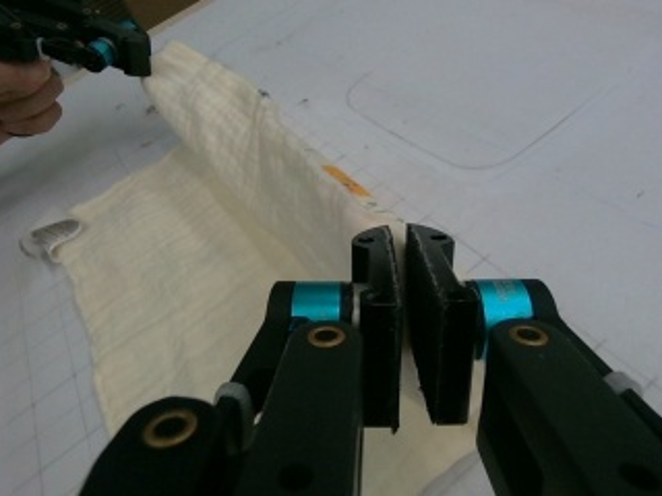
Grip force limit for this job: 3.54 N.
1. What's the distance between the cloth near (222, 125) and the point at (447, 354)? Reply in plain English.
Around 200 mm, point to point.
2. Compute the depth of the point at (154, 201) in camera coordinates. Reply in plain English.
Roughly 312 mm.
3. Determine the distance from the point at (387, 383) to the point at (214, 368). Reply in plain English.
Around 148 mm, point to point.
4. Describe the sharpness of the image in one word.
Soft
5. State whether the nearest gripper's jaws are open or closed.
Nearly closed
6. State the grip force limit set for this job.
The grip force limit is 3.54 N.
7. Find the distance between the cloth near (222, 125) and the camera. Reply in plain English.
About 242 mm from the camera.
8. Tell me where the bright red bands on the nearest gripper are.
The bands on the nearest gripper are blue, not red, and there is one on each side behind the jaws.
